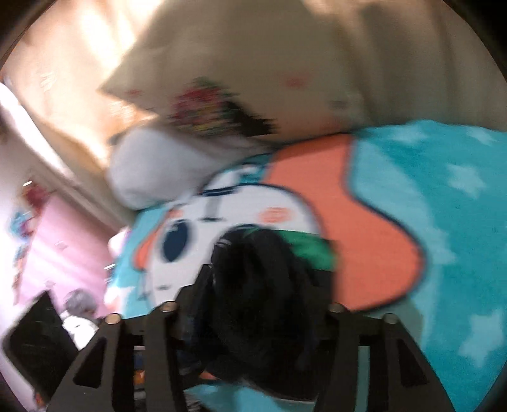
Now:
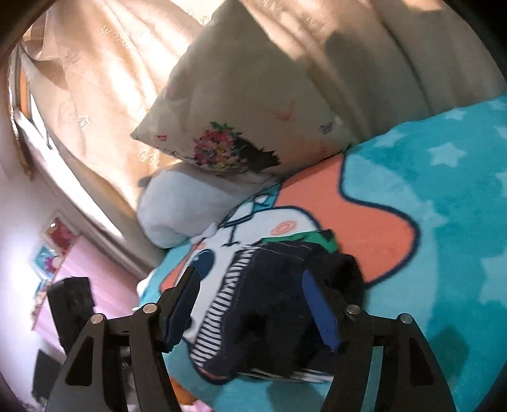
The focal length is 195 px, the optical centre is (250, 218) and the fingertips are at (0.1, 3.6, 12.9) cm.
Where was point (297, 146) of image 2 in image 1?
[299, 119]
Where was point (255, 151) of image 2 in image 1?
[248, 116]
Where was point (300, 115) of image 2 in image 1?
[312, 84]
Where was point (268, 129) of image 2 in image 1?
[269, 94]
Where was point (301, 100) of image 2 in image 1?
[315, 68]
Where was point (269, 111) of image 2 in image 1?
[274, 74]
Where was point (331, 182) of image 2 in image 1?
[335, 170]
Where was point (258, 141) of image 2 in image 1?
[253, 106]
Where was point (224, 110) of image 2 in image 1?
[216, 65]
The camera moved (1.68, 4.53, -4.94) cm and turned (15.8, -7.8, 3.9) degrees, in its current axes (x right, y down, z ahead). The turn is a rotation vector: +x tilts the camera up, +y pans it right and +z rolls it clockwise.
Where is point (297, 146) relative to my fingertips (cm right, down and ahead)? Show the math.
In image 1: (299, 119)
Lens distortion: too large to triangulate
Depth by eye ≈ 30.2 cm
Right of the camera ≈ 7.8 cm
Down from the camera ≈ -11.8 cm
From the fingertips = (right, down, depth) - fingertips = (7.8, -11.8, 30.2) - (0.1, 3.6, 12.9) = (7.7, -15.4, 17.3) cm
Between the fingers? no
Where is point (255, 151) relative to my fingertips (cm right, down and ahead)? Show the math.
In image 1: (248, 116)
Lens distortion: too large to triangulate
Depth by eye ≈ 31.7 cm
Right of the camera ≈ 0.9 cm
Down from the camera ≈ -11.3 cm
From the fingertips = (right, down, depth) - fingertips = (0.9, -11.3, 31.7) - (0.1, 3.6, 12.9) = (0.8, -14.9, 18.8) cm
Between the fingers? no
